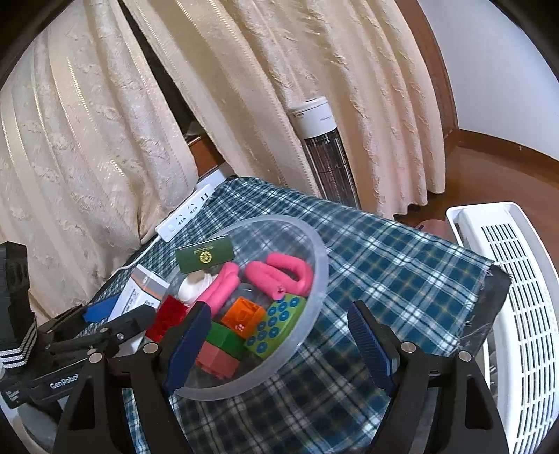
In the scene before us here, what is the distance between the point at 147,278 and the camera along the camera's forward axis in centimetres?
15.2

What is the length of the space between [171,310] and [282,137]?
464 mm

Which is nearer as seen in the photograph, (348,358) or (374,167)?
(348,358)

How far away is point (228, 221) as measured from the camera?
395mm

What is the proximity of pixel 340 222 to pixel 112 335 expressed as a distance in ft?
0.823

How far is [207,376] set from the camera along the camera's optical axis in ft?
0.559

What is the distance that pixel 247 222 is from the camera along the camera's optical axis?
0.941ft

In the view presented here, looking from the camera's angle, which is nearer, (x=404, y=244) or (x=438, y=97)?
(x=404, y=244)

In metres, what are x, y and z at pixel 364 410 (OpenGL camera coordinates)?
(0.053, -0.106, -0.101)

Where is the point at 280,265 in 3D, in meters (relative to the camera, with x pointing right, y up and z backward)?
(-0.001, -0.020, -0.221)

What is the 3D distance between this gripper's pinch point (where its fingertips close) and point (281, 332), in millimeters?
41

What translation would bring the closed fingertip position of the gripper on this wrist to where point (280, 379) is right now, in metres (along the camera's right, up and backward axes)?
(-0.002, -0.068, -0.017)

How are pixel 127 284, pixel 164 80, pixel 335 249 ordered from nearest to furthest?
pixel 127 284 < pixel 335 249 < pixel 164 80

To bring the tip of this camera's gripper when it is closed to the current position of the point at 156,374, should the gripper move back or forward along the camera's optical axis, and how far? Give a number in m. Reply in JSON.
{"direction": "back", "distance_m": 0.072}

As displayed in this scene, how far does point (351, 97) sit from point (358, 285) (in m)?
0.710

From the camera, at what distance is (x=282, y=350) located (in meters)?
0.131

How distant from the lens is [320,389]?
4.95 inches

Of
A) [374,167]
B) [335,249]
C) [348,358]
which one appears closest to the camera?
[348,358]

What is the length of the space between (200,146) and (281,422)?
651 mm

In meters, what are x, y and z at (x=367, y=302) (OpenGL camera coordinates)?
(0.071, -0.047, -0.162)

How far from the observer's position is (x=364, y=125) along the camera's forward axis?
649 millimetres

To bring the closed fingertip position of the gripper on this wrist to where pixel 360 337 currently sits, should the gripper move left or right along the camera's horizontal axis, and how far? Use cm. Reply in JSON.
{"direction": "right", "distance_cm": 3.7}

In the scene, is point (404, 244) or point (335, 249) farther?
point (335, 249)

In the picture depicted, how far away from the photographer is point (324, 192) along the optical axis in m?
0.658

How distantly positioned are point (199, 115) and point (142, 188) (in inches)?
10.11

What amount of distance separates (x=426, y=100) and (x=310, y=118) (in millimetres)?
853

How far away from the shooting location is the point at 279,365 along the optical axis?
0.408 ft
